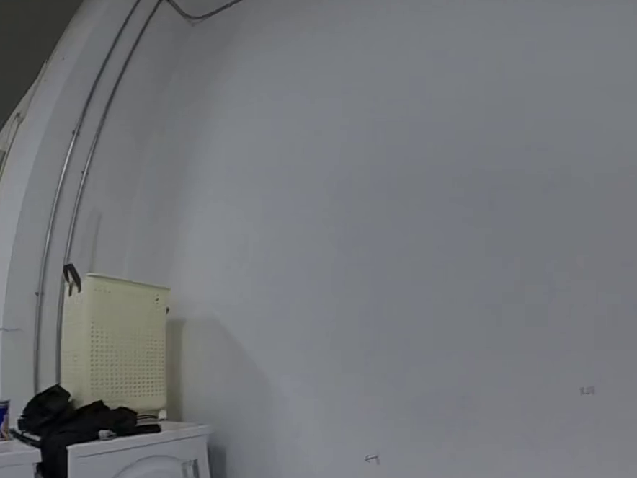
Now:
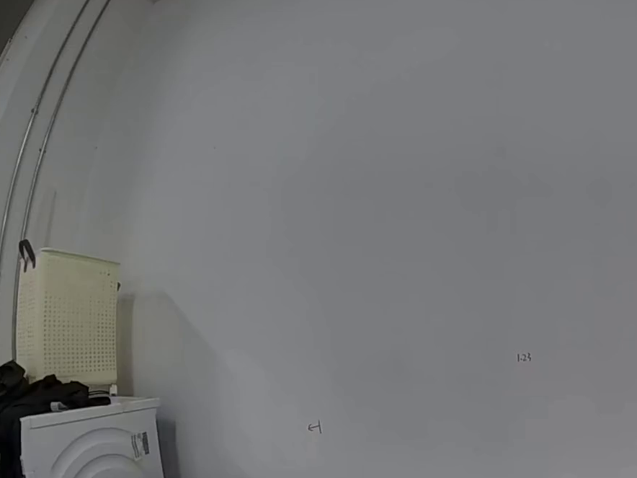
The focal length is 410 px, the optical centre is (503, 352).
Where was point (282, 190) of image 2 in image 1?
[336, 218]
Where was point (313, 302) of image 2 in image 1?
[371, 332]
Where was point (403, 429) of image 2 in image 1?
[464, 461]
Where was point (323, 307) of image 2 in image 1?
[381, 338]
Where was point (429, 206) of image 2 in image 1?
[488, 236]
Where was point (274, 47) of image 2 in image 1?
[320, 71]
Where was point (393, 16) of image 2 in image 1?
[440, 39]
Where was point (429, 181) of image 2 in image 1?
[487, 210]
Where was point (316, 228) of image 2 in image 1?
[372, 258]
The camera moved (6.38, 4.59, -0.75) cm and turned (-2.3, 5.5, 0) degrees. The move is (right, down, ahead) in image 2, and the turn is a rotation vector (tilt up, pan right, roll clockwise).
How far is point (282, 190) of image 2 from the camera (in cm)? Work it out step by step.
In image 1: (336, 218)
Lens distortion: too large to triangulate
Depth by eye: about 117.3 cm
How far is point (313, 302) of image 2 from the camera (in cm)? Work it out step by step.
In image 1: (371, 332)
Lens distortion: too large to triangulate
Depth by eye: about 116.7 cm
